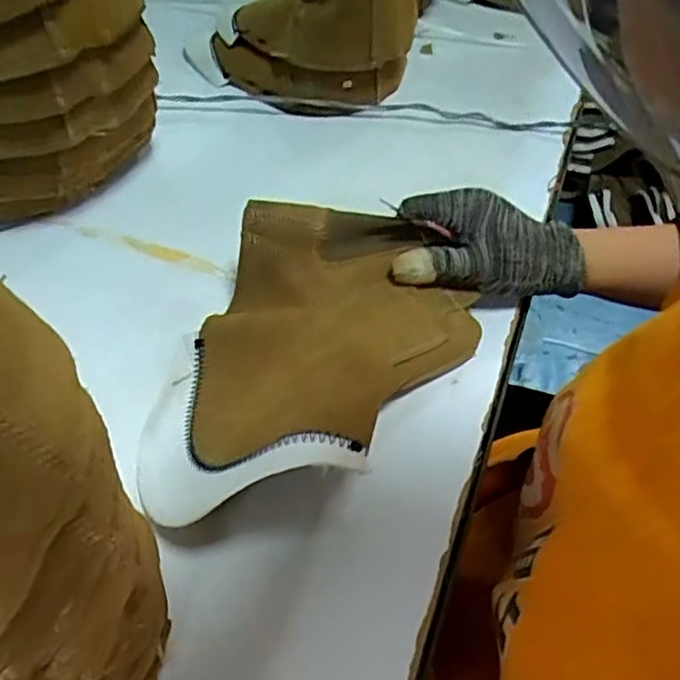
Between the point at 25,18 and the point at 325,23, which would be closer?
the point at 25,18

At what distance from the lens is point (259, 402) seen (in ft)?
1.276

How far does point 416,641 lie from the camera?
340mm

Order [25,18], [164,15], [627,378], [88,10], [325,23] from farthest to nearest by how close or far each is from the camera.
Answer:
1. [164,15]
2. [325,23]
3. [88,10]
4. [25,18]
5. [627,378]

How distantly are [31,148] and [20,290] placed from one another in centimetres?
10.4

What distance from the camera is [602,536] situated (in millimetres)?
283

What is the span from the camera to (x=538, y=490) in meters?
0.387

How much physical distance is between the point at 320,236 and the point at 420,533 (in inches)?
8.04

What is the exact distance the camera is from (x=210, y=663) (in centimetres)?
32.7

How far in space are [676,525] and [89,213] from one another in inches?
19.31

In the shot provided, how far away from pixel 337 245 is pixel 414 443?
145 millimetres

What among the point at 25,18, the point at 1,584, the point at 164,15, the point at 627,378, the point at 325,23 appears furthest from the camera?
the point at 164,15

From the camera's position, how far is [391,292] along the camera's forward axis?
1.522 feet

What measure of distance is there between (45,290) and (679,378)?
400 millimetres

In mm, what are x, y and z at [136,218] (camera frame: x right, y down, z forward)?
(-177, -105, 581)

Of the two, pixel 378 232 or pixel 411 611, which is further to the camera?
pixel 378 232

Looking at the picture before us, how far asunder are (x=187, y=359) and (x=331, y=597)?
17.8cm

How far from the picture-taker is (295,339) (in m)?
0.423

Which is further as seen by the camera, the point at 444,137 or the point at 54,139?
the point at 444,137

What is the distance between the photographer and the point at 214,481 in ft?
1.117

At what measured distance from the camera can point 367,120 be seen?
0.676 meters

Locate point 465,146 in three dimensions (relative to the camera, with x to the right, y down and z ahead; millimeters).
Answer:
(124, -192, 664)

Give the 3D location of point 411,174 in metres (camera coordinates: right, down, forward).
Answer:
(0.071, -0.163, 0.661)
